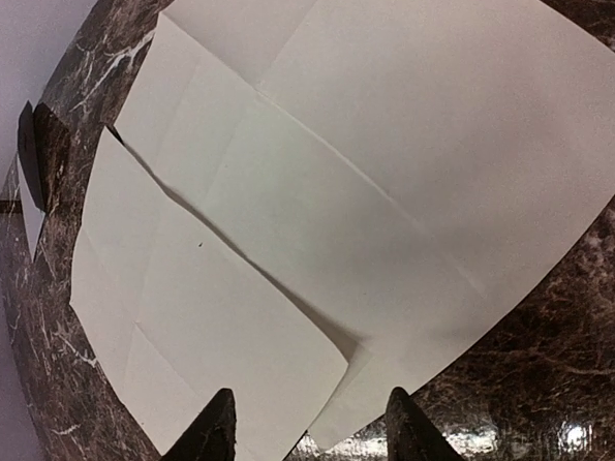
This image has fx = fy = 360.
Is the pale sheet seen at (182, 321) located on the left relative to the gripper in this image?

yes

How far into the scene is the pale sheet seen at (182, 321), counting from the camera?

approx. 18.8 centimetres

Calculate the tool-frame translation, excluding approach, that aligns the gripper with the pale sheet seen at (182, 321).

7.3 centimetres to the left / 4.3 centimetres down

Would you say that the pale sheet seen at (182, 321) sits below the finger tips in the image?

no

